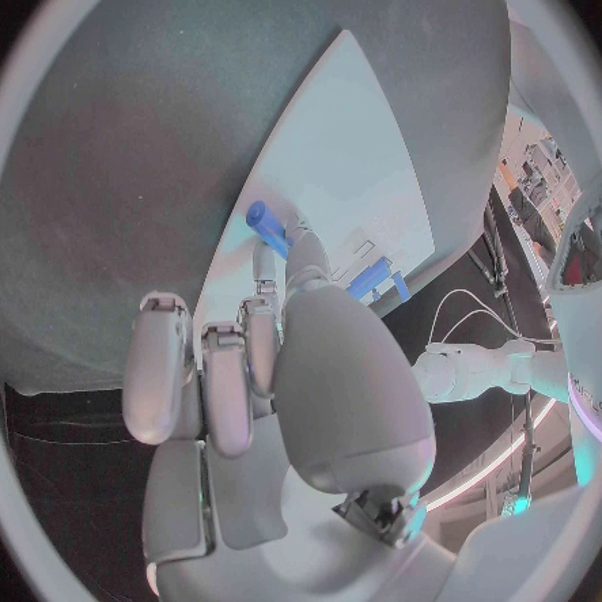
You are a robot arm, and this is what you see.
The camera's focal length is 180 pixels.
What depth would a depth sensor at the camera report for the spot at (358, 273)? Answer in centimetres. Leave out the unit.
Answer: 20.4
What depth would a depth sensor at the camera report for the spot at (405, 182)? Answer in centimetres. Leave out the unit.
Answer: 13.4
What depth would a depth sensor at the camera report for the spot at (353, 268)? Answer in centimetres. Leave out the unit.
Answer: 19.1
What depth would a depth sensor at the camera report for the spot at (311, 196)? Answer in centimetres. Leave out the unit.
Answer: 11.4
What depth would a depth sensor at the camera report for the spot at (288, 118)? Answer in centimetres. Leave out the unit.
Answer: 6.9
